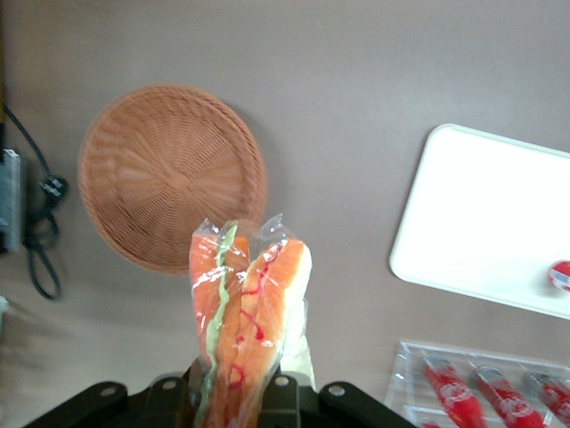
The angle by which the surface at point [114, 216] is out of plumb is 38 degrees.
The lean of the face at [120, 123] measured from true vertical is 45 degrees.
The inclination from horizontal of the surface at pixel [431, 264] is 0 degrees.
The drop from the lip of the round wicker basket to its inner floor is 39 millimetres.
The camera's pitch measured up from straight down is 11 degrees.
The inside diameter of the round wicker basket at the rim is 271 millimetres.
